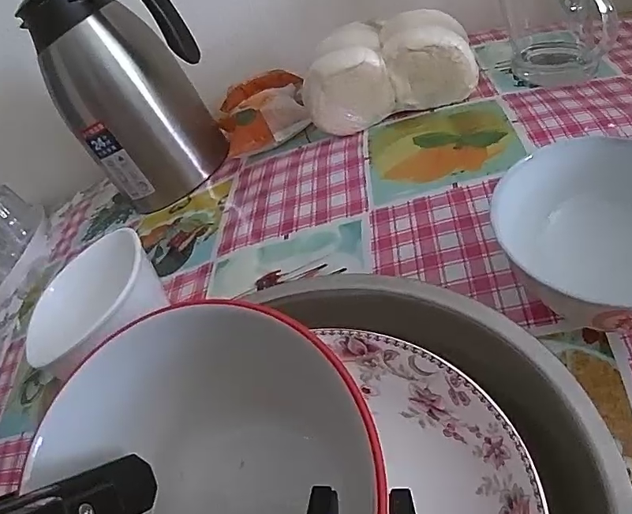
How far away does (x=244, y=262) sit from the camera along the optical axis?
13.74 inches

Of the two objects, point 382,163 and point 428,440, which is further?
point 382,163

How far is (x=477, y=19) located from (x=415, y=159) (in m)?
0.31

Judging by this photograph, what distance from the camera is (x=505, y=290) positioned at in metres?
0.24

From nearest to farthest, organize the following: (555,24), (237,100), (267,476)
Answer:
1. (267,476)
2. (555,24)
3. (237,100)

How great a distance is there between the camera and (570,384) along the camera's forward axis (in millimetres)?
132

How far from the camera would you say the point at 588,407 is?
125 mm

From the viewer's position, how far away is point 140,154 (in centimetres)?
44.6

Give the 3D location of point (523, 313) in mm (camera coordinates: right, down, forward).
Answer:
(103, 25, 226)

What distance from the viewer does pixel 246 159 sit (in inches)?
18.75

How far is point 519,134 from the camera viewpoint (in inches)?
12.89

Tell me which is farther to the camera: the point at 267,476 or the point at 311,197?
the point at 311,197

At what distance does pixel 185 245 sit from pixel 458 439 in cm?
31.1

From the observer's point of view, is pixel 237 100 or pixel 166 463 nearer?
pixel 166 463

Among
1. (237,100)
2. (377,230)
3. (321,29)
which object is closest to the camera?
(377,230)

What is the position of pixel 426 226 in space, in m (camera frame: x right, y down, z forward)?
(0.068, -0.021, 0.300)

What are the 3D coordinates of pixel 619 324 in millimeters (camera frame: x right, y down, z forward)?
(116, 20, 160)

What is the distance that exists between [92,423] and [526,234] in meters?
0.20

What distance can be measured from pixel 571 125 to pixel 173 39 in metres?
0.33

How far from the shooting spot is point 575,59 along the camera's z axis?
0.36 meters

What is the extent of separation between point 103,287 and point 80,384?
9.46 inches

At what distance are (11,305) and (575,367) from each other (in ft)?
1.98

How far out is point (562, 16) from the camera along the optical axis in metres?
0.33
